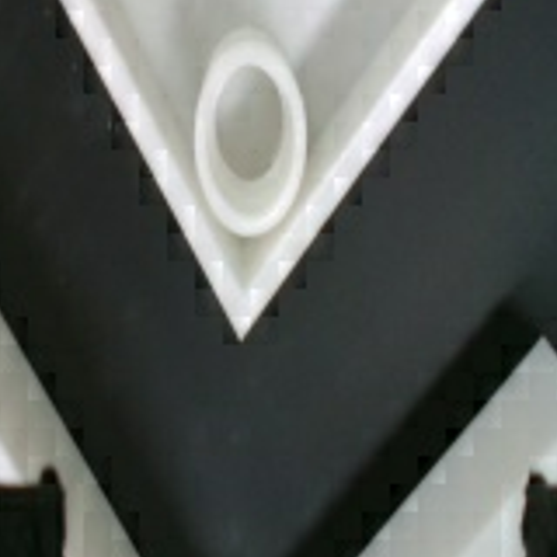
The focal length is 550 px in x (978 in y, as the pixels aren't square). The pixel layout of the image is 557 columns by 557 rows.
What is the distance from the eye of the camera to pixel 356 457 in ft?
0.699

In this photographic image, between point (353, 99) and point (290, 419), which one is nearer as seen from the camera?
point (353, 99)

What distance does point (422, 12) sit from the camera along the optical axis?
16.8cm

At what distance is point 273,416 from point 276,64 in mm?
82

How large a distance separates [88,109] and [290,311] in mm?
80

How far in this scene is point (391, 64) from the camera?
0.167m

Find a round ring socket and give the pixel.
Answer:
(248,130)

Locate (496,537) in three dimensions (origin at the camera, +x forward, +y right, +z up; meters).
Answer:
(0.190, 0.072, -0.048)

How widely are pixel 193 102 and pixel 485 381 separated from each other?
0.123 metres

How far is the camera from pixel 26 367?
188 millimetres

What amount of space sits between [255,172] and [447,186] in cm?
6.7

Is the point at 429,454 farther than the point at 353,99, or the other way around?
the point at 429,454

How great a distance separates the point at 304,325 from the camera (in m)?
0.201

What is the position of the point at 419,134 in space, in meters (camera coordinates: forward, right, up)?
(0.190, 0.048, 0.028)

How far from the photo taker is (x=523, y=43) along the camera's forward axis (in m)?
0.187

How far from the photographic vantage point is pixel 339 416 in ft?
0.686

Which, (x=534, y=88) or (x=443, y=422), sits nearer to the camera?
(x=534, y=88)

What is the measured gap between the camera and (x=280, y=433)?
209 millimetres
